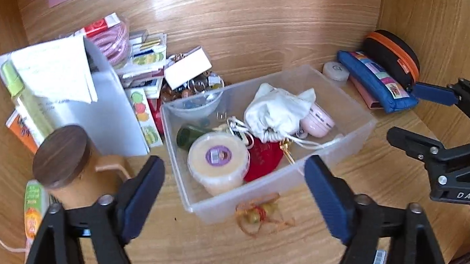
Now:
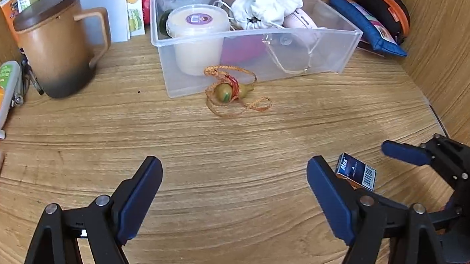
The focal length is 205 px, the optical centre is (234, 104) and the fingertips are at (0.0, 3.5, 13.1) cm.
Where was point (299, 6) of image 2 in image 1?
[313, 101]
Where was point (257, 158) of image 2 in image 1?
out of view
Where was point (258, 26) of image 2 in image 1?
[275, 138]
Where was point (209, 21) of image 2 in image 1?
[229, 158]
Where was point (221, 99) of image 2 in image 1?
[251, 222]
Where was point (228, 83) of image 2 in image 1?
[256, 212]
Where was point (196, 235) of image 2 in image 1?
out of view
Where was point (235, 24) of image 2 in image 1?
[252, 133]
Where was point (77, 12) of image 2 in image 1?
[97, 162]
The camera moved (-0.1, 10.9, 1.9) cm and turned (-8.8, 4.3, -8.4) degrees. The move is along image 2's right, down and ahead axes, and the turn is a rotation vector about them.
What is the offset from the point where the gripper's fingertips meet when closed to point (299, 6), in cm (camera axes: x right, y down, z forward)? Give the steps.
In image 1: (313, 101)
Lens distortion: too large to triangulate
Depth by eye ≈ 26.0 cm
Right of the camera ≈ 9.3 cm
Down from the camera ≈ -14.1 cm
Offset = (right, down, depth) - fingertips = (9.3, -14.1, 26.0) - (0.0, 3.5, 13.1) = (9.3, -17.6, 12.9) cm
If I closed now, would that point be between the fingertips? no
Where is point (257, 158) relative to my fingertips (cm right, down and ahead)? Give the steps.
In image 1: out of view, so can't triangulate
Depth by eye ≈ 17.6 cm
Right of the camera ≈ 2.0 cm
Down from the camera ≈ 4.9 cm
Offset = (right, down, depth) - fingertips = (2.0, 4.9, 17.6) - (0.0, 3.5, 13.1) = (2.0, 1.4, 4.5) cm
If I closed now, would that point be between the fingertips? no
